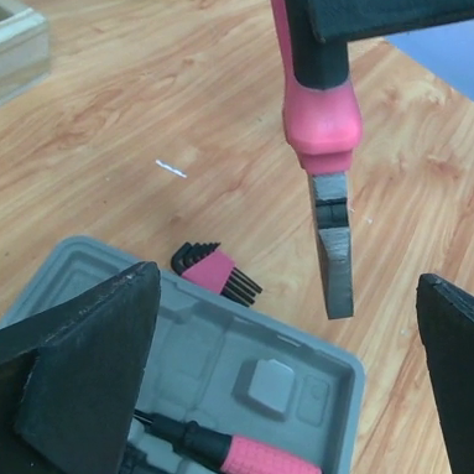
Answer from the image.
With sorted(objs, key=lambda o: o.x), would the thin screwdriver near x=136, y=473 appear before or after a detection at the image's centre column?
before
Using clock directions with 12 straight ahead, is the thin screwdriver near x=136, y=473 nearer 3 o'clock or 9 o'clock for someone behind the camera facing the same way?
9 o'clock
